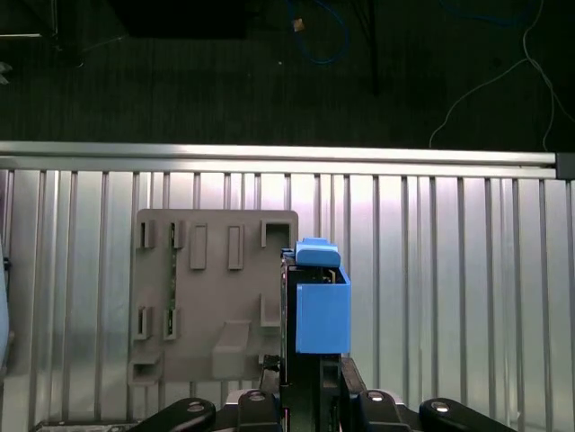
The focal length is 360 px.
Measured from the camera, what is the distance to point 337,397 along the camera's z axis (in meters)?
0.13

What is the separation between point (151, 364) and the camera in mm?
406

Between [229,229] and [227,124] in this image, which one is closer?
[229,229]

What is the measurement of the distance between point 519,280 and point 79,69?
1.45 metres

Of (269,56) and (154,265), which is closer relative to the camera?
(154,265)

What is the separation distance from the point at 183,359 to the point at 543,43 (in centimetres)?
168.3

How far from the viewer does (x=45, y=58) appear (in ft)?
4.10

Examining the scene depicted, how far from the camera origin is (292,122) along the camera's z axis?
4.216 ft

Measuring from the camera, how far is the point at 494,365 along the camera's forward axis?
47.9 cm

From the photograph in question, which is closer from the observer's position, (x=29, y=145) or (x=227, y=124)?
(x=29, y=145)

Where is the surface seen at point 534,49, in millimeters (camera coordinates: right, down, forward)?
(952, -658, 1358)

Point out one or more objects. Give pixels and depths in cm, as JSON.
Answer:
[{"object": "disk", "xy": [316, 306], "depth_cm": 12.3}, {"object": "grey fixture plate", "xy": [207, 297], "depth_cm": 44.9}, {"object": "slatted counter", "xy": [449, 270], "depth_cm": 48.1}]

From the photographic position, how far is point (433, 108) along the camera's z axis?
1.32 meters

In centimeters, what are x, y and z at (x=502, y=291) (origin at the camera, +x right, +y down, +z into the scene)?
(29.6, 9.7, 48.5)

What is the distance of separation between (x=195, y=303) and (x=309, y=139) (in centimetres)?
94.6

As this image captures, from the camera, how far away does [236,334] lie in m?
0.38

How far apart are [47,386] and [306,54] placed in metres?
1.25

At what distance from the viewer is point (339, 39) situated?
1.31 metres
